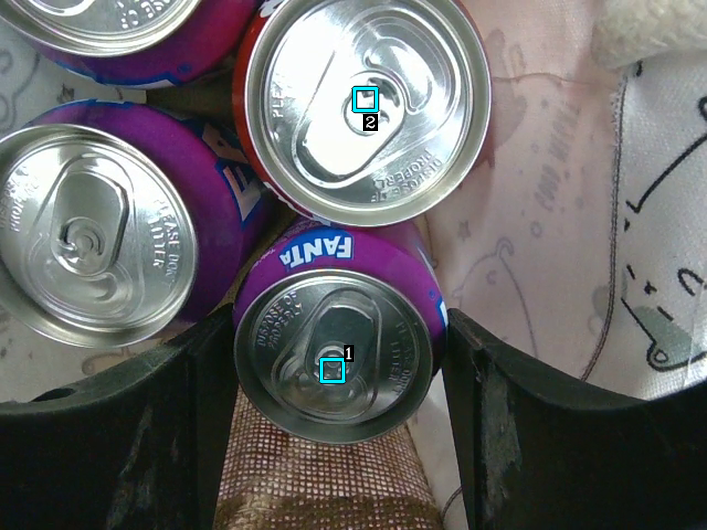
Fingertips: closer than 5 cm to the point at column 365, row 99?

no

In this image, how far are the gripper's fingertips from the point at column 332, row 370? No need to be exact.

4 cm

